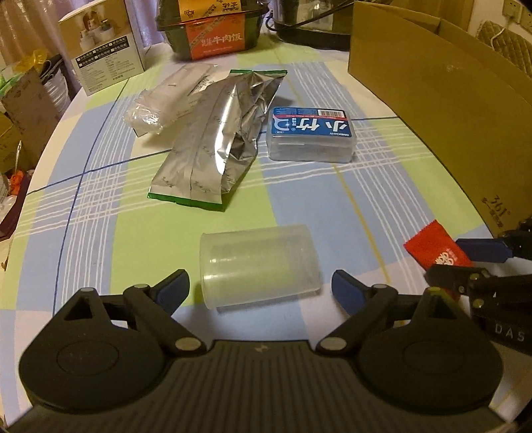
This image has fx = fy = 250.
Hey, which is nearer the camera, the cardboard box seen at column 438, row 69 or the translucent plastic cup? the translucent plastic cup
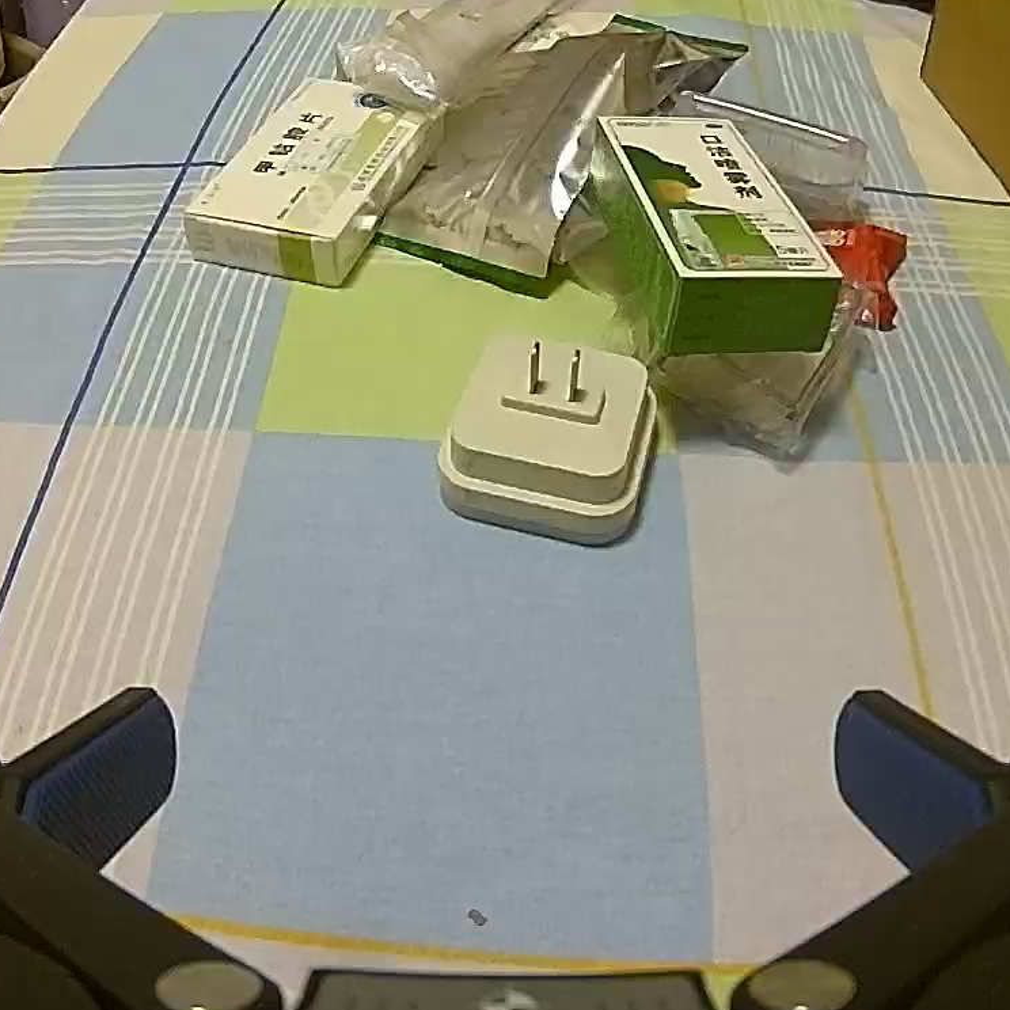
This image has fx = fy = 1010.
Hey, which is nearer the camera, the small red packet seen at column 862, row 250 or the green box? the green box
